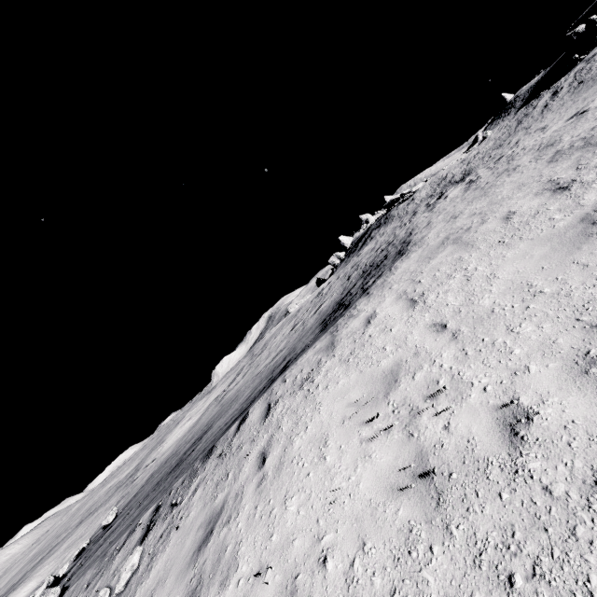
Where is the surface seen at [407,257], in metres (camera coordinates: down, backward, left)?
(-1.39, -10.25, -3.73)

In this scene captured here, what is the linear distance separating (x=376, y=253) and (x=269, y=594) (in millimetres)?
18670

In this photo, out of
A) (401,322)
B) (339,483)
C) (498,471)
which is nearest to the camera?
(498,471)

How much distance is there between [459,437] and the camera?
140 inches

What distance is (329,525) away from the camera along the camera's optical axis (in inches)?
145

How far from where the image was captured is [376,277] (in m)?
11.8

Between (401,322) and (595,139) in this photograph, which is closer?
(401,322)

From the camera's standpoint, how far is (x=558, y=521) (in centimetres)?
240

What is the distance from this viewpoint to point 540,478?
8.86 feet

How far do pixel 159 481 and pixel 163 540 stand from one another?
681 cm

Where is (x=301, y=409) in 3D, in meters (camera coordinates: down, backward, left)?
(2.25, -6.07, -0.07)

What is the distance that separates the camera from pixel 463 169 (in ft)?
77.8

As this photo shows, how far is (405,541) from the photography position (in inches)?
120

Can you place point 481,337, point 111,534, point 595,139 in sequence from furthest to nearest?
point 111,534 → point 595,139 → point 481,337

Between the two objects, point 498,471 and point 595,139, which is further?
point 595,139

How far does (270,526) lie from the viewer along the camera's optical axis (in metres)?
4.27

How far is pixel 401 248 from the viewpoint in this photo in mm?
13070

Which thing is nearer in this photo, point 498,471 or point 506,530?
point 506,530

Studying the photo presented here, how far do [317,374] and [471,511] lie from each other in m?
4.11

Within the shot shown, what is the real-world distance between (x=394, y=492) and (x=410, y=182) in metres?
81.3

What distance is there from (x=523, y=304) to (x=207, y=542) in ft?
21.0

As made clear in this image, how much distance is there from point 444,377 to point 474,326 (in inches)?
43.7

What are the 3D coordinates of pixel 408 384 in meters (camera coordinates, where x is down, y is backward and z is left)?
(1.38, -4.79, -1.76)
